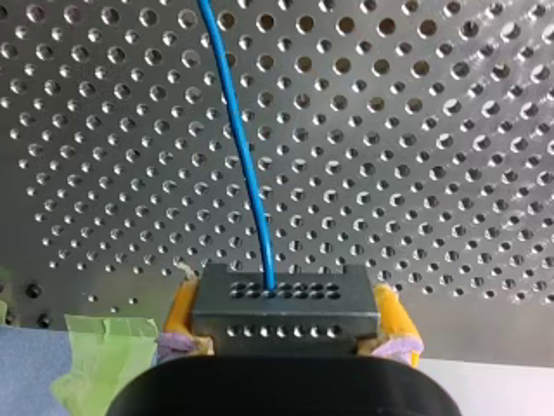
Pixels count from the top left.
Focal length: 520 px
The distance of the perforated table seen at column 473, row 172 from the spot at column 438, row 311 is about 4.3 inches.
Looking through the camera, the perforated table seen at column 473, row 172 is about 12.0 inches away.
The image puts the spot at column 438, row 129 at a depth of 11.3 inches.
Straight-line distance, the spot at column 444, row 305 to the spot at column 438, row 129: 5.3 inches.
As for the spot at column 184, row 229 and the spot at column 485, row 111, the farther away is the spot at column 184, row 229.
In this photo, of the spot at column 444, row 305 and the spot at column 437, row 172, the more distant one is the spot at column 444, row 305.
